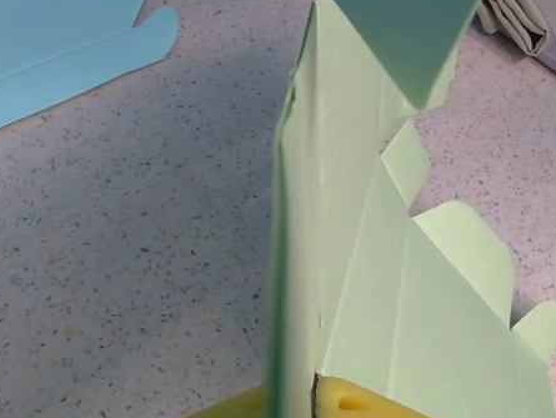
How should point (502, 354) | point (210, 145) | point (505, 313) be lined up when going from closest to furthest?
point (502, 354) → point (505, 313) → point (210, 145)

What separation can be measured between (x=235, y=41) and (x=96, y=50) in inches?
4.41

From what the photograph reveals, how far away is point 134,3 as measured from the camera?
16.34 inches

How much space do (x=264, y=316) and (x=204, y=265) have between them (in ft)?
0.160

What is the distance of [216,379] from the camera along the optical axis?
267 millimetres

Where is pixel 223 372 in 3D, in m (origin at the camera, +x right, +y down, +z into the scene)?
(-0.031, 0.091, 0.269)

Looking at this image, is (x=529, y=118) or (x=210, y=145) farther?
(x=529, y=118)

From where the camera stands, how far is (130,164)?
33.8 cm

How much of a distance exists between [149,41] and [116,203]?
155 mm

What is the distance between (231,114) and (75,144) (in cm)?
11.3

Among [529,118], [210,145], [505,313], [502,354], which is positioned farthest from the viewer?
[529,118]

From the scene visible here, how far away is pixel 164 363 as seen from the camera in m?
0.268

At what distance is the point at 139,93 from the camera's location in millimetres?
374

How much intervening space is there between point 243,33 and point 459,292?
11.42 inches

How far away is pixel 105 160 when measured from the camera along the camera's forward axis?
1.104 ft

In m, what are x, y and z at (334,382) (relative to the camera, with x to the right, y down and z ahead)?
(0.010, 0.031, 0.085)

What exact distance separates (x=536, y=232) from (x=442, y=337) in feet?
0.572

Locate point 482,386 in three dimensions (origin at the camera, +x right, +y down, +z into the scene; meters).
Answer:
(0.103, 0.089, 0.236)

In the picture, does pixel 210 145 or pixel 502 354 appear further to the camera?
pixel 210 145

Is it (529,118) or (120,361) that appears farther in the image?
(529,118)

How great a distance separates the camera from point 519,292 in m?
0.323

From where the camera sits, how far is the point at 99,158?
1.104ft

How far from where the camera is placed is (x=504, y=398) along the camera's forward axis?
245 millimetres
